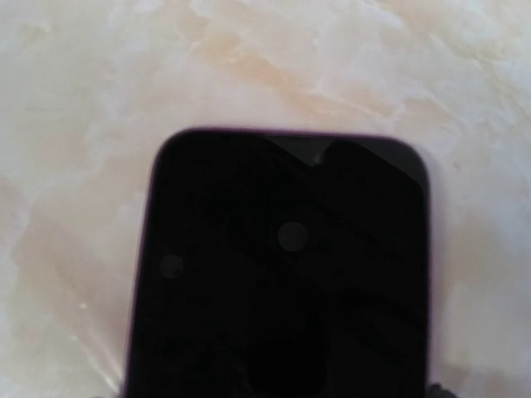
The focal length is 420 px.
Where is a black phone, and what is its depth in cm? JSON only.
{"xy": [283, 283], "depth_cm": 9.9}
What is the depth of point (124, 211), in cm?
11.2
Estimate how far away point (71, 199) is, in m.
0.11
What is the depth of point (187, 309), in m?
0.10
